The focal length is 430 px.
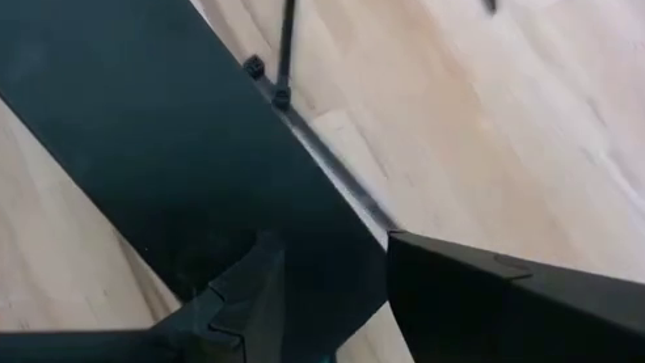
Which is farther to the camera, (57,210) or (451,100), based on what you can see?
(451,100)

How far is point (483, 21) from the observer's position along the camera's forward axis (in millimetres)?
194

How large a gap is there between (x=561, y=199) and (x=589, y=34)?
3.14 inches

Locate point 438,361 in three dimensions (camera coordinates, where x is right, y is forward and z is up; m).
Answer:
(0.022, 0.083, -0.034)

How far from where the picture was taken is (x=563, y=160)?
7.34 inches

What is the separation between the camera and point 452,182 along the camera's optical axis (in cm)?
17.8

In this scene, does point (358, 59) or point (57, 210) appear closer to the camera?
point (57, 210)

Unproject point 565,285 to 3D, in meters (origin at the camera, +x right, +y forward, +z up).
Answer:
(0.033, 0.060, -0.014)

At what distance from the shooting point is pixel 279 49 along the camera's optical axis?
18.0cm

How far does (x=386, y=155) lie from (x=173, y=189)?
0.096m

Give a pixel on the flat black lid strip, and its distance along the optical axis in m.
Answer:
(121, 106), 0.103 m

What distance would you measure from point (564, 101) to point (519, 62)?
26mm

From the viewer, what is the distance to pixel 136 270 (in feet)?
0.512

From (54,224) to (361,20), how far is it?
0.151 m

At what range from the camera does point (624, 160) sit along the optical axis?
7.47 inches

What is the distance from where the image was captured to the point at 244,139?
0.110 meters

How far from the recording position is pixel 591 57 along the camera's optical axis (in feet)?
0.648

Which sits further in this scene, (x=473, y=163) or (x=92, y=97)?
(x=473, y=163)
